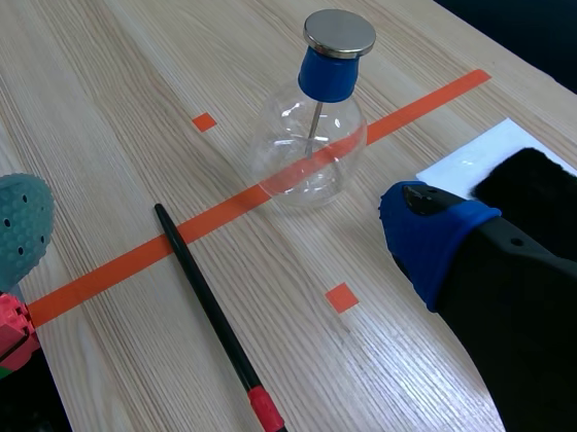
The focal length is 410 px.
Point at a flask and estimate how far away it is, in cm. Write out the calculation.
Location: (307, 144)
Edges: (284, 202), (355, 15)
Apparent size = sqrt((355 - 284)^2 + (202 - 15)^2) = 200 px
Real size: about 16.1 cm
Distance from the camera = focal length * real size / apparent size = 410 * 16.1 / 200 = 33.0 cm
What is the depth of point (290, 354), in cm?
29.5
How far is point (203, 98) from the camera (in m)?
0.435
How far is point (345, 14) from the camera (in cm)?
26.8
